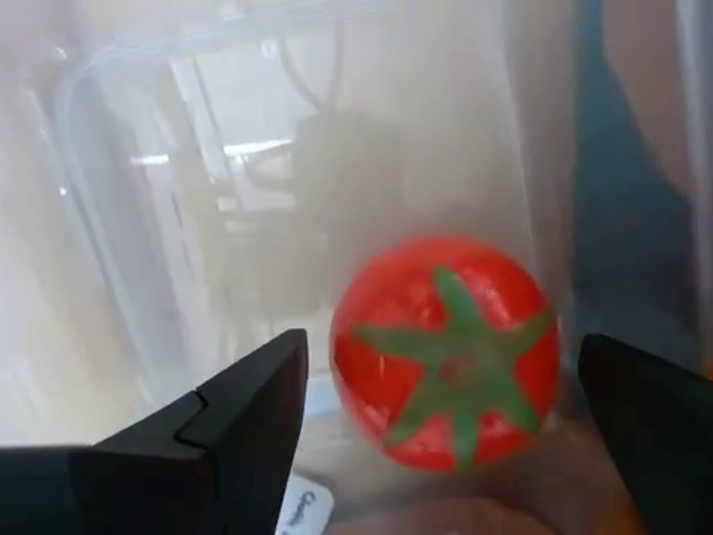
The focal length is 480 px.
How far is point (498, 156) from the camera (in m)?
0.143
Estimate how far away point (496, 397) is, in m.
0.102
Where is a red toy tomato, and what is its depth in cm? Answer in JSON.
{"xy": [444, 332], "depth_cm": 10.0}
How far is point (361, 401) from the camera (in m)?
0.106
